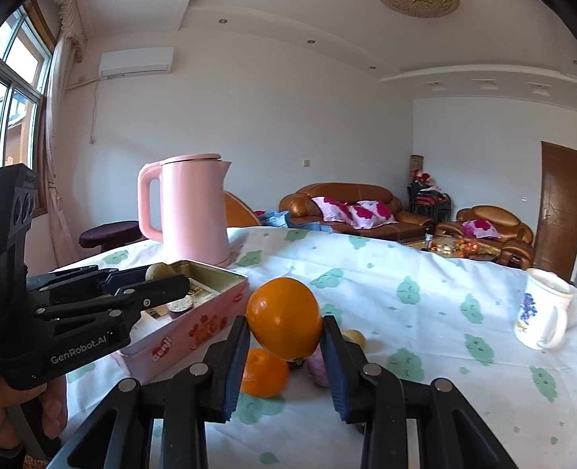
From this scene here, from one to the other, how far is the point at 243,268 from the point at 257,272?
3.2cm

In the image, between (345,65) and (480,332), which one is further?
(345,65)

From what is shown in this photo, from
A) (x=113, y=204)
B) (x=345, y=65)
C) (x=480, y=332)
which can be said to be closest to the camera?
(x=480, y=332)

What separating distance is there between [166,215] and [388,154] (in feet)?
13.459

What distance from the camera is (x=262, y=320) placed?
0.338 feet

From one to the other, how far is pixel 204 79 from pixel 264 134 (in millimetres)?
972

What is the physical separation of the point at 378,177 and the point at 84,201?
4.008 metres

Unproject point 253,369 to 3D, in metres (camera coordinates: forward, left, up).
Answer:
(0.174, 0.028, -0.108)

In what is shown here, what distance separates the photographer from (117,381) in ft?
0.546

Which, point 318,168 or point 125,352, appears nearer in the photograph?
point 125,352

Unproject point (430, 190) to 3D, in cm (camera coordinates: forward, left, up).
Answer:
(350.9, -233.5, 77.4)

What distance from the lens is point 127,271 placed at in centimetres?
15.3

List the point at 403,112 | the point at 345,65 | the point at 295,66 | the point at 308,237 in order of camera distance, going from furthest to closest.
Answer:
the point at 403,112 → the point at 345,65 → the point at 295,66 → the point at 308,237

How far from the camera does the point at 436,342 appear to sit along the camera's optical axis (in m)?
0.241

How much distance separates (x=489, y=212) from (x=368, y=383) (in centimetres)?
399.3

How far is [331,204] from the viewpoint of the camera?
2.634 m

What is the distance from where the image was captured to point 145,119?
6.497 feet

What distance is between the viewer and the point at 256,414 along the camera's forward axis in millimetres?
159

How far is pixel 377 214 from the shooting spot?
2911mm

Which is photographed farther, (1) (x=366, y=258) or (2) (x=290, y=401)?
(1) (x=366, y=258)

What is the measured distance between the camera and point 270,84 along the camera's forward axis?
257.7 centimetres

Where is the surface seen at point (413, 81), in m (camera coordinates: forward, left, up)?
(3.162, -2.106, 2.650)

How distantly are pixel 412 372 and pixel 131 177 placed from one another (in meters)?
2.607
